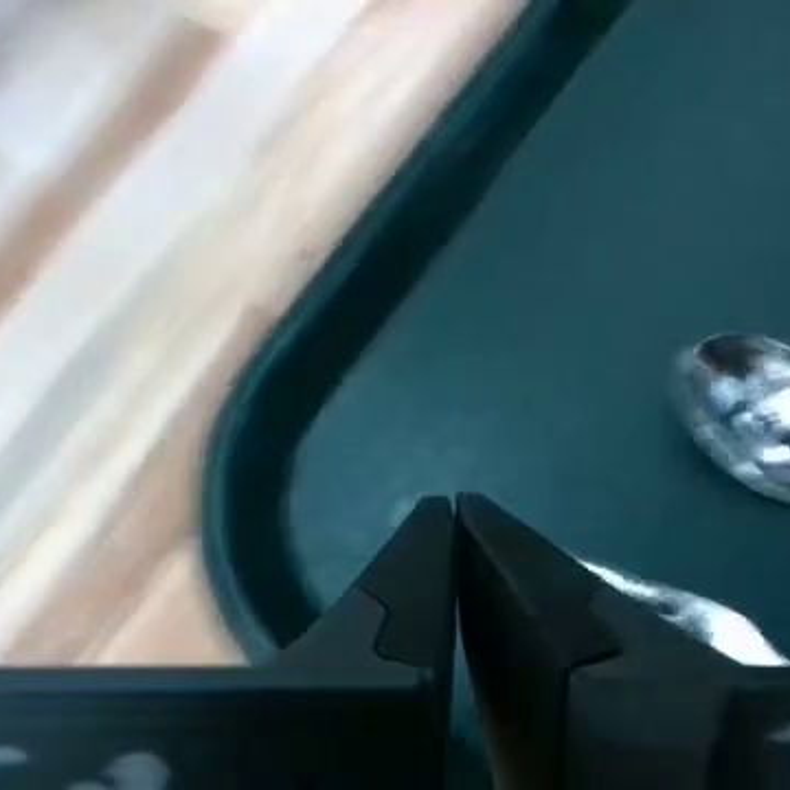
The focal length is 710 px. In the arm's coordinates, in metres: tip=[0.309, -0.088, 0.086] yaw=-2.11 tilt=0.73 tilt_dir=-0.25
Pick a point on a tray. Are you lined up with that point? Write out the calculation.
Tray: pixel (788, 174)
Spot straight below the gripper: (508, 586)
Offset right in the picture ≈ 0.092 m
Offset up in the picture ≈ 0.119 m
Picture right, in the arm's axes = (cos(yaw), sin(yaw)) = (cos(-2.11), sin(-2.11)) = (-0.513, -0.858)
Picture up, in the arm's axes = (-sin(yaw), cos(yaw)) = (0.858, -0.513)
Move = offset right × picture right + offset up × picture up = 0.092 × (-0.513, -0.858) + 0.119 × (0.858, -0.513) = (0.055, -0.140) m
Goal = tip + move = (0.309, -0.088) + (0.055, -0.140) = (0.364, -0.228) m
Length of the move = √(0.055² + (-0.140)²) = 0.150 m
Lined up (within 0.02 m)? 0.150 ≥ 0.02, so no
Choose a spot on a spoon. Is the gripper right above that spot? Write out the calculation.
Spoon: pixel (775, 415)
Spot straight below the gripper: (508, 586)
Offset right in the picture ≈ 0.072 m
Offset up in the picture ≈ 0.040 m
Picture right, in the arm's axes = (cos(yaw), sin(yaw)) = (cos(-2.11), sin(-2.11)) = (-0.513, -0.858)
Picture up, in the arm's axes = (-sin(yaw), cos(yaw)) = (0.858, -0.513)
Move = offset right × picture right + offset up × picture up = 0.072 × (-0.513, -0.858) + 0.040 × (0.858, -0.513) = (-0.003, -0.082) m
Goal = tip + move = (0.309, -0.088) + (-0.003, -0.082) = (0.306, -0.170) m
Length of the move = √((-0.003)² + (-0.082)²) = 0.082 m
Lined up (within 0.02 m)? 0.082 ≥ 0.02, so no
